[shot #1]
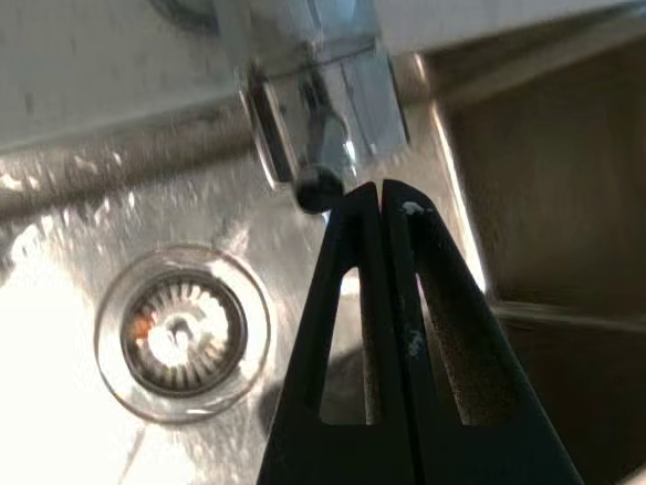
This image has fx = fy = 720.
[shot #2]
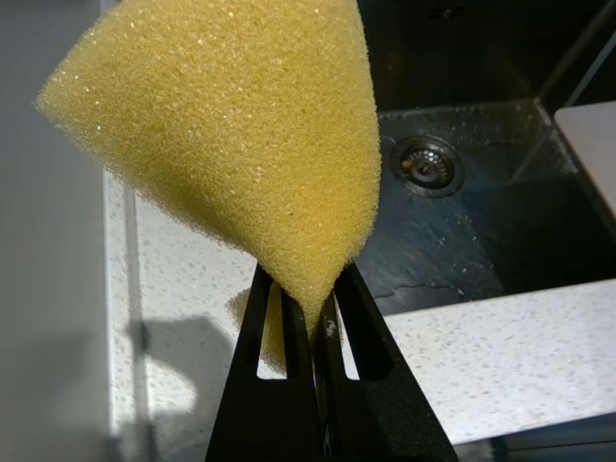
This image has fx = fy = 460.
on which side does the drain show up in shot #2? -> right
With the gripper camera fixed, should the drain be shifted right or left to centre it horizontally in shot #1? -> right
